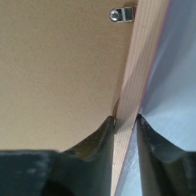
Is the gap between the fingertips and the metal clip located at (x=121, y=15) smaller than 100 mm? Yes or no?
yes
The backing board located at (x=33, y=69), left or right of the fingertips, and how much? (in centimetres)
left: 8 cm
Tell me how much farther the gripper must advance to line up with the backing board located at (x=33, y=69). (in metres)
0.04 m
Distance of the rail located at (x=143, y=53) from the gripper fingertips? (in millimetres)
61 mm
